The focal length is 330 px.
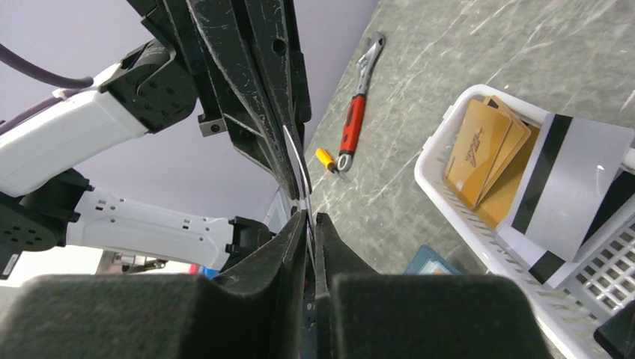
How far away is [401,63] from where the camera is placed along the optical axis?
0.489 m

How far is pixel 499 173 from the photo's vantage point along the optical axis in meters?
0.259

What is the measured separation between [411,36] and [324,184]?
0.934ft

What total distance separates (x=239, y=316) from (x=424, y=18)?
0.518m

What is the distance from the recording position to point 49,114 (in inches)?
11.53

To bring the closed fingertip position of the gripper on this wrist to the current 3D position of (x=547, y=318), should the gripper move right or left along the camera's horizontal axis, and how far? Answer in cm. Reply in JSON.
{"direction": "right", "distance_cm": 13.7}

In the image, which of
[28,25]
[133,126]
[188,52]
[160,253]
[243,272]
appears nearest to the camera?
[243,272]

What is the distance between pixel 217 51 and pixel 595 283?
26.5 centimetres

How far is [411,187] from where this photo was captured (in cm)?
39.0

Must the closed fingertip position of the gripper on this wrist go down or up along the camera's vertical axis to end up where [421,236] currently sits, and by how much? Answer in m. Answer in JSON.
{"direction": "down", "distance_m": 0.045}

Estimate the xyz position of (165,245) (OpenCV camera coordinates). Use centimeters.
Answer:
(-21.3, 9.1, 43.6)

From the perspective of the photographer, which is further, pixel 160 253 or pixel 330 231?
pixel 160 253

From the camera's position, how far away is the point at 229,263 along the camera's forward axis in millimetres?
466

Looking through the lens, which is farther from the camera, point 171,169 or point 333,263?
point 171,169

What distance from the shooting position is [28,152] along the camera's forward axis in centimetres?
30.7

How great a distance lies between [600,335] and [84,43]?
2.515 ft

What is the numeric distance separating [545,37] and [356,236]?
1.025 ft

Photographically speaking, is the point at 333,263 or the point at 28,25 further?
the point at 28,25

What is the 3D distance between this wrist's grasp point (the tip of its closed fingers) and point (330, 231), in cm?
3.5

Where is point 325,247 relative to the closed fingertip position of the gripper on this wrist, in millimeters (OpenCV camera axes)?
(6, 2, -51)

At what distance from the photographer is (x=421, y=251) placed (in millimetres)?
300

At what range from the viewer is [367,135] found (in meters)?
0.518

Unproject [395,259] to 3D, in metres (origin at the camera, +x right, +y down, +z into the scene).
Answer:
(0.084, 0.094, 0.378)

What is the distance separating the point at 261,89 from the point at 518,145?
0.633 ft

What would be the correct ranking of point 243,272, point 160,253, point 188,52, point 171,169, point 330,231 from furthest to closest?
1. point 171,169
2. point 160,253
3. point 188,52
4. point 330,231
5. point 243,272

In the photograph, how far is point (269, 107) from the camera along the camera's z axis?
16.9cm

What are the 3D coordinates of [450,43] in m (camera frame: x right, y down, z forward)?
(0.159, -0.169, 0.403)
